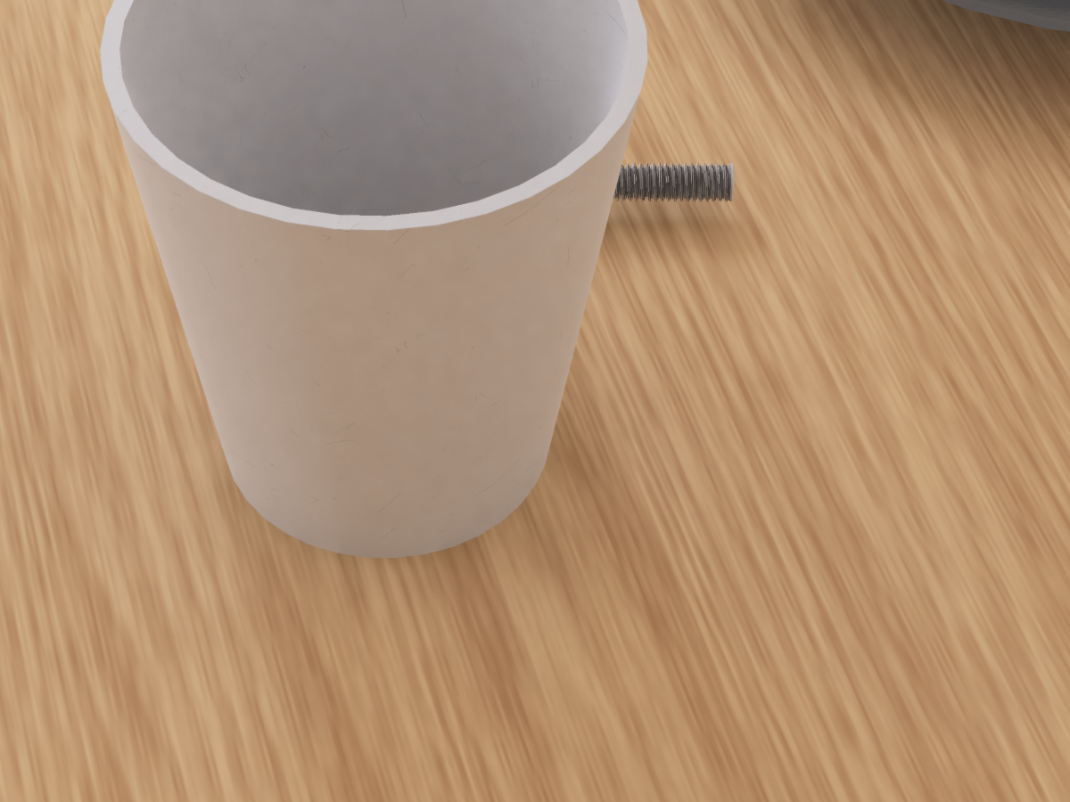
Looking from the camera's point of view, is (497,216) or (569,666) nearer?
(497,216)

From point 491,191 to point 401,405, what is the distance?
0.212 ft

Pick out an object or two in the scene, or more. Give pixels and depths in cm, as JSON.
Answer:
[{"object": "cup", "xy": [378, 319], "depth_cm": 39.3}]

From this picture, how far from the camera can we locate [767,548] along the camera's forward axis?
1.498 ft

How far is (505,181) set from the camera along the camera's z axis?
18.10 inches

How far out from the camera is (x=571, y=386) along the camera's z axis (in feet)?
1.58

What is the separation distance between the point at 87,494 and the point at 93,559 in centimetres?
1.5

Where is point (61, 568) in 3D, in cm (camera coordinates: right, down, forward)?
(-8.3, 2.9, 45.0)

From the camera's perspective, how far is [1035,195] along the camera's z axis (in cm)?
51.9

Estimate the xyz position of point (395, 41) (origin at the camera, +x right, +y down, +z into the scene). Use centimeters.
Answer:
(-2.5, -6.3, 45.0)

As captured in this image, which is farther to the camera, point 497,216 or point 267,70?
point 267,70

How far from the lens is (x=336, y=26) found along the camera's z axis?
1.466 ft

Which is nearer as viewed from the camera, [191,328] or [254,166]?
[191,328]

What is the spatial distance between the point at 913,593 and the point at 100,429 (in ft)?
0.50

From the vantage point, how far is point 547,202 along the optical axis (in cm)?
38.5

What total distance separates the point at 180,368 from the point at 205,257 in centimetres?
9.0

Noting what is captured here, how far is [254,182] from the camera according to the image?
457 millimetres

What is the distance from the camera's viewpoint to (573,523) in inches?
18.08
